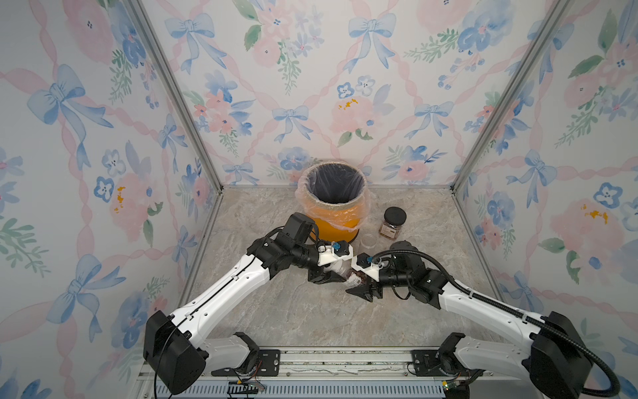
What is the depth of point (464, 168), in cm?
116.5
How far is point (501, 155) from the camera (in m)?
0.968
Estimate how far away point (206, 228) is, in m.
1.135
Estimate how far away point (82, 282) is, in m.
0.550
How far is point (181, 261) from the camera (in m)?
0.956
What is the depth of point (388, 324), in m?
0.836
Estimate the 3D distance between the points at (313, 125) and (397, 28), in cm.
42.2
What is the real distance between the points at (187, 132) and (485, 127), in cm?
119.7
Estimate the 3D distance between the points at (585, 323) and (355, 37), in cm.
103.3
